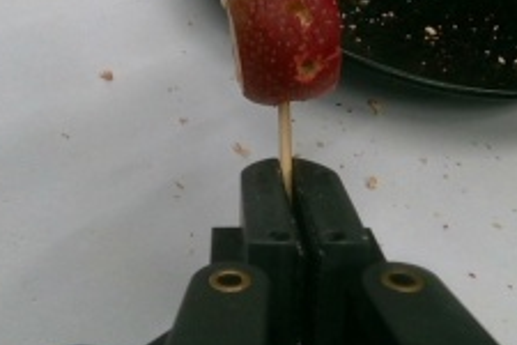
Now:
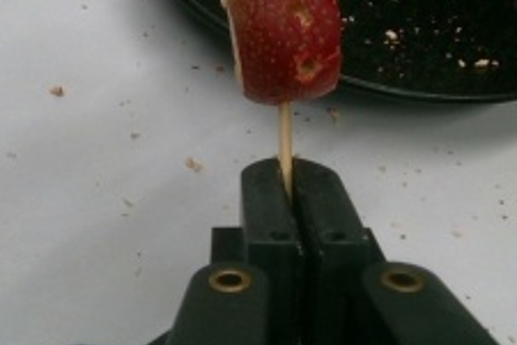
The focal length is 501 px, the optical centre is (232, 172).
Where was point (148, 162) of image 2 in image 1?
[197, 146]
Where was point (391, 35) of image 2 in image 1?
[431, 31]
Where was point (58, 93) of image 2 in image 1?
[108, 77]
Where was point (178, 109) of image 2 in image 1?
[224, 96]
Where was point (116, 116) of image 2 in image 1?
[164, 101]
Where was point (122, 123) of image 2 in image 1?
[171, 108]
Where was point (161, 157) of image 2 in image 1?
[210, 142]
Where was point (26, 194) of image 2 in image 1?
[80, 173]
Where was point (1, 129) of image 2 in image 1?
[53, 111]
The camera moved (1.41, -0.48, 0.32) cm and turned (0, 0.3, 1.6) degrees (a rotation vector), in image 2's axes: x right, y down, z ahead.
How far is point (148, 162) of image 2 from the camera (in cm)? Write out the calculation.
Match in image 1: (197, 146)
Lens distortion: small
Corrected for the turn = (197, 146) rotated by (0, -0.3, -1.6) degrees = (194, 147)
Disparity in x = 194 - 148 = 46 px
Pixels from centre = 194 - 232 = -38 px
Depth = (focal length · move right - pixels from centre · move ahead) / disparity = (501 · 1.41 - (-38) · 0.32) / 46 = (706.41 - (-12.16)) / 46 = 718.57 / 46 = 15.6 cm
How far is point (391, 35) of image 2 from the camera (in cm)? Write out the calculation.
Match in image 1: (431, 31)
Lens distortion: small
Corrected for the turn = (431, 31) rotated by (0, -0.3, -1.6) degrees = (424, 26)
Disparity in x = 424 - 391 = 33 px
Pixels from centre = 424 - 232 = 192 px
Depth = (focal length · move right - pixels from centre · move ahead) / disparity = (501 · 1.41 - 192 · 0.32) / 33 = (706.41 - 61.44) / 33 = 644.97 / 33 = 19.5 cm
